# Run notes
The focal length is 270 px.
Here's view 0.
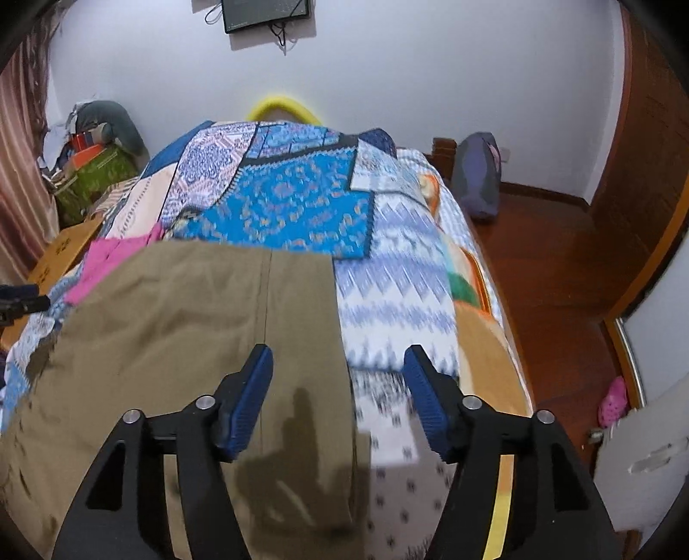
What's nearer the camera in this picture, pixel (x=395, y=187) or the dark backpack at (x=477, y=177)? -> pixel (x=395, y=187)
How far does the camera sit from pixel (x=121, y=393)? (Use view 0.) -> about 133mm
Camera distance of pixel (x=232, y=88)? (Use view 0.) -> about 1005mm
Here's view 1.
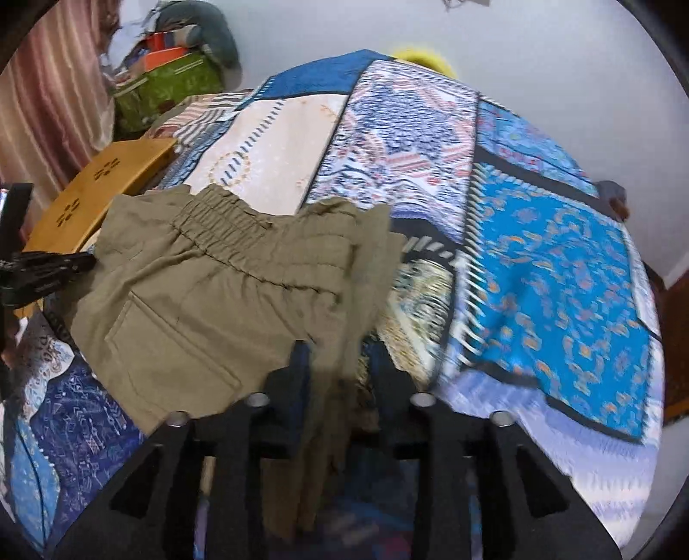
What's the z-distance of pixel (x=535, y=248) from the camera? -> about 189mm
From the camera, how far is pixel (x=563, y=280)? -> about 161mm
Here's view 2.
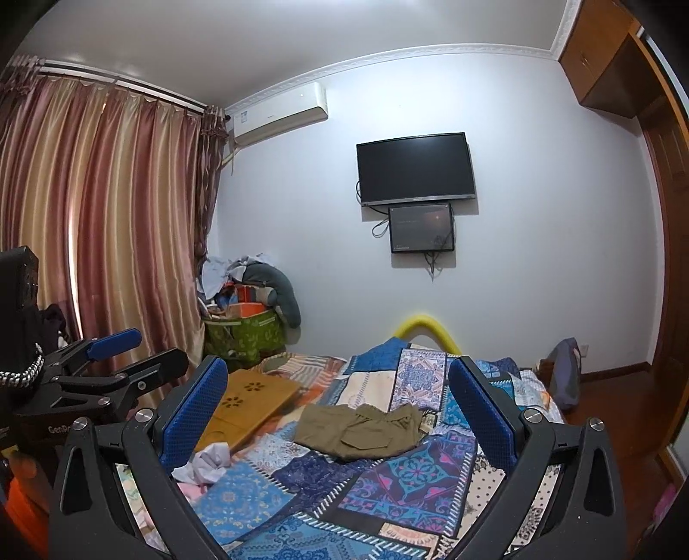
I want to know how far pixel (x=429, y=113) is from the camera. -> about 1441mm
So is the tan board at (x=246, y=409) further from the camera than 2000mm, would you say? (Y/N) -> N
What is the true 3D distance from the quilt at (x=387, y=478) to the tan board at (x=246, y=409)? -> about 577mm
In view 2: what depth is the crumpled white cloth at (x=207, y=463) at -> about 487mm
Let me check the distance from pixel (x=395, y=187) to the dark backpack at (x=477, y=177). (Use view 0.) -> about 1019mm
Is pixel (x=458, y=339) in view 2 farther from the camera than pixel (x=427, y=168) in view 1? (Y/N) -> Y
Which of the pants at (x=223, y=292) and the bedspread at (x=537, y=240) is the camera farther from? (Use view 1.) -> the bedspread
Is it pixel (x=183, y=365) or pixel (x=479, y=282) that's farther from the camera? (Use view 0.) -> pixel (x=479, y=282)
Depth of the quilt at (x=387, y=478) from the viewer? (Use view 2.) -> about 384mm
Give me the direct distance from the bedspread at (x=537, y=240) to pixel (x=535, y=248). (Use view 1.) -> about 15mm
